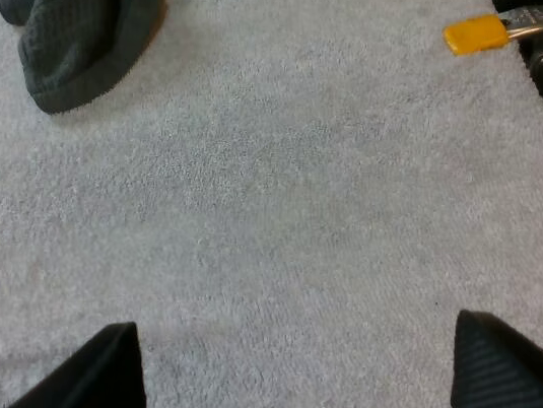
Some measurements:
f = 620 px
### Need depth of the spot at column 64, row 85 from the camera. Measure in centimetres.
About 37.7 centimetres

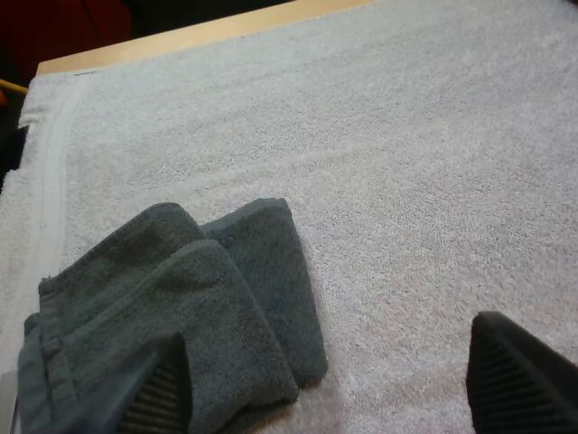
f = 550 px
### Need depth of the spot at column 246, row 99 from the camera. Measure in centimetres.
About 44.8 centimetres

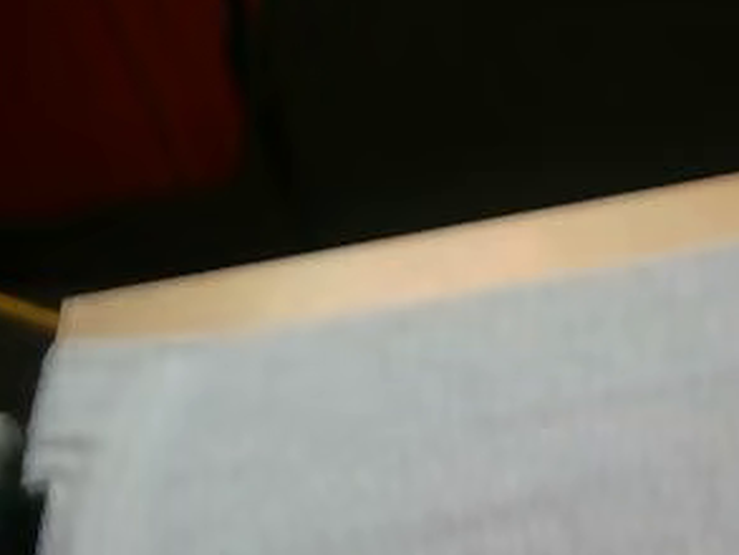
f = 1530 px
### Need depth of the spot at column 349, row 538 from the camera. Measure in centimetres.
About 54.2 centimetres

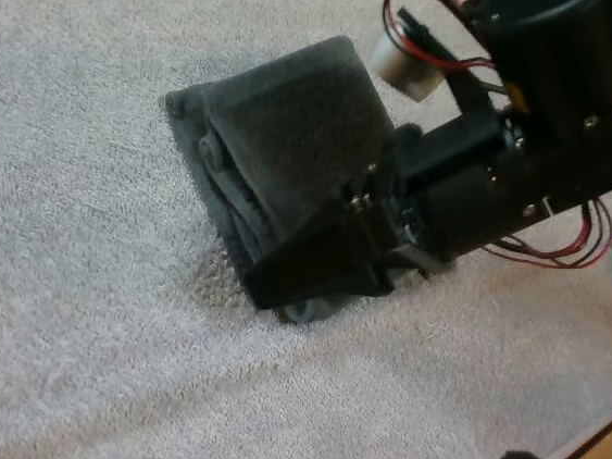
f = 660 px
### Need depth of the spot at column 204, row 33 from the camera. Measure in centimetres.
About 35.3 centimetres

